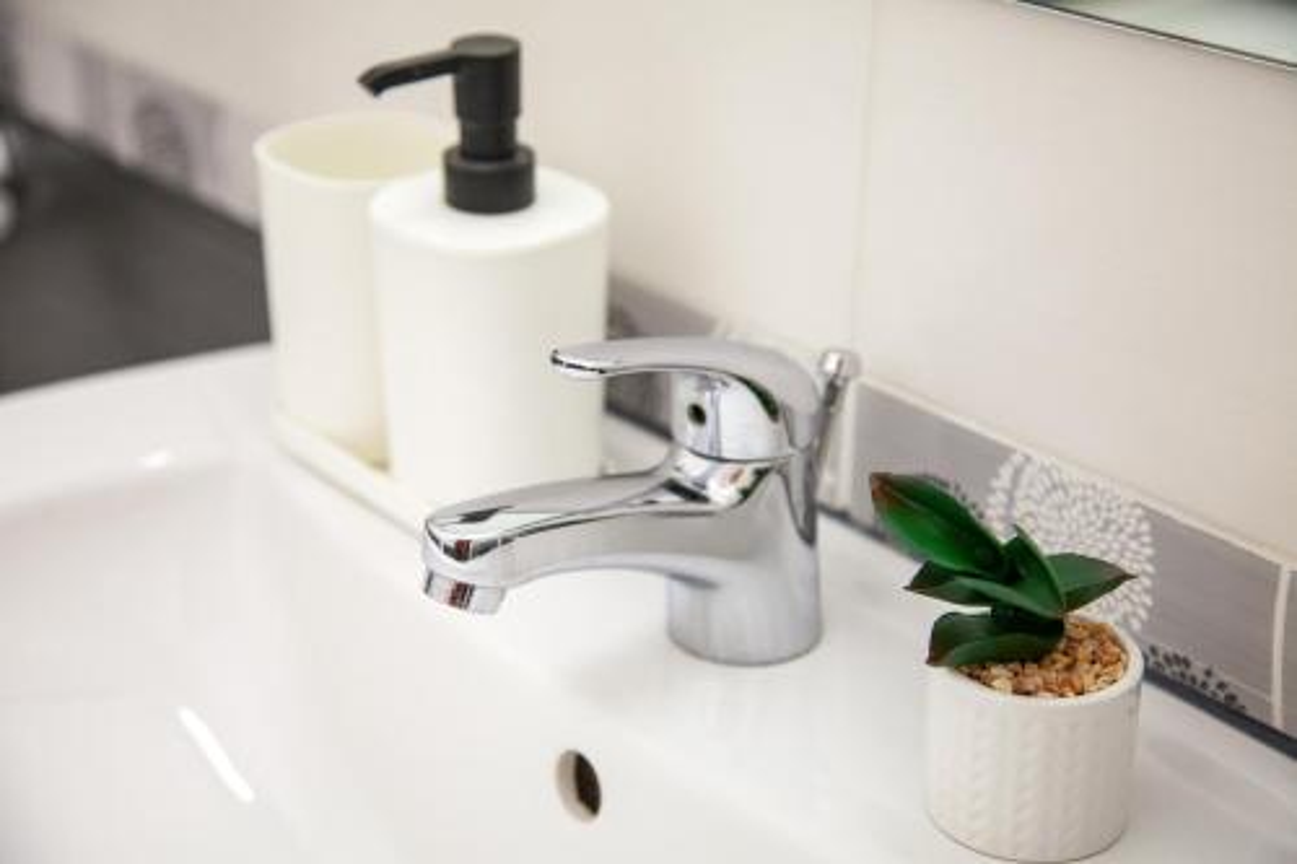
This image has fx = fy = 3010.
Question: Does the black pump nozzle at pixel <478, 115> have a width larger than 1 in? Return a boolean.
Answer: true

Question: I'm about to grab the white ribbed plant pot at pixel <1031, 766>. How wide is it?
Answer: 2.5 in

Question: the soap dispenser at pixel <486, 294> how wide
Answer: 3.2 in

